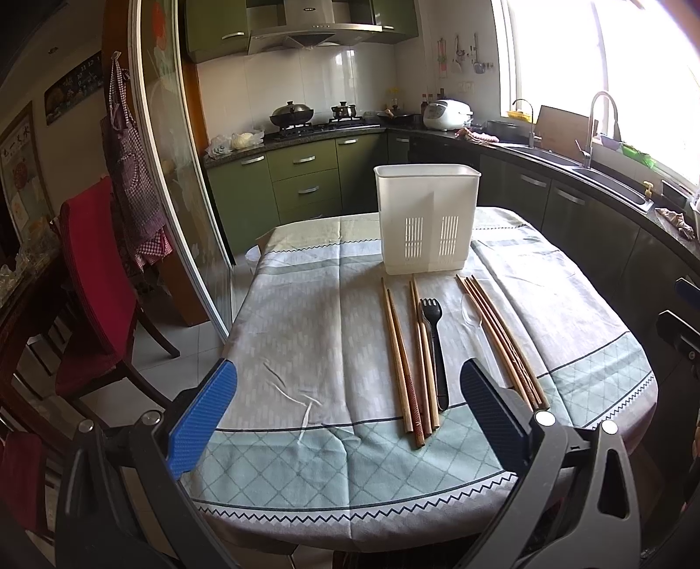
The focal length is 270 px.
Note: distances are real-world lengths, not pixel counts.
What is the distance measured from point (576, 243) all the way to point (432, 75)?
1.728 metres

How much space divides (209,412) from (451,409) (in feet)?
0.740

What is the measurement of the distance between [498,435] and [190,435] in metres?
0.102

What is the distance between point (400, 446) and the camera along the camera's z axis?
209 millimetres

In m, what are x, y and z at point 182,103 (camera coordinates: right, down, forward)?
(-0.912, -1.013, 1.012)

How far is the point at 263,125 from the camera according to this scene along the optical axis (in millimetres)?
1795

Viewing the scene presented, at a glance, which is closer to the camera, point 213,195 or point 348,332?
point 348,332

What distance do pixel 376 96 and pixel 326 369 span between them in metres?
2.465

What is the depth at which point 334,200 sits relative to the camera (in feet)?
6.103

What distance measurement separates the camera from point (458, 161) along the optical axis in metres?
1.173

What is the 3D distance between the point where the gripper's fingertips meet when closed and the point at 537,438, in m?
0.095

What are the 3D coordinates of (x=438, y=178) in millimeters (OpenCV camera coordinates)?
(115, -138, 309)

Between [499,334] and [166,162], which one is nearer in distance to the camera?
[499,334]

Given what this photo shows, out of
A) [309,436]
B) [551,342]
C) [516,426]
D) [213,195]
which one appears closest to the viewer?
[516,426]

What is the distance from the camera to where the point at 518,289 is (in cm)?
35.1

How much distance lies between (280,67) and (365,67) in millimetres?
742

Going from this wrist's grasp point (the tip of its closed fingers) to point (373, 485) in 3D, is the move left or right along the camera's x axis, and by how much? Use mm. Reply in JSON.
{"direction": "right", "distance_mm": 22}

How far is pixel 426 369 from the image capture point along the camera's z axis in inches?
10.54

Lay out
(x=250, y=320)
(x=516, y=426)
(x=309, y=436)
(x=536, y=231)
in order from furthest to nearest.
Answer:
(x=536, y=231)
(x=250, y=320)
(x=309, y=436)
(x=516, y=426)

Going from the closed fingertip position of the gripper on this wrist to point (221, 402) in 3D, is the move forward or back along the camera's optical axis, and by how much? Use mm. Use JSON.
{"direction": "back", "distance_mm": 38}

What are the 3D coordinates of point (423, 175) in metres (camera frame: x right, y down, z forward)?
(0.095, -0.140, 0.308)

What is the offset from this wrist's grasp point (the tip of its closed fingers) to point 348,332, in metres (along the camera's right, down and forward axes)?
(0.002, 0.021, 0.197)

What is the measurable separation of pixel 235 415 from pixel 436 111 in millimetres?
1775

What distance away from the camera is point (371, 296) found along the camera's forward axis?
0.376 meters

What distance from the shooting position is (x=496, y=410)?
75 mm

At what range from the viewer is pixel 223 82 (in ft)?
4.810

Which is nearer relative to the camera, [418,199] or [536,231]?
[418,199]
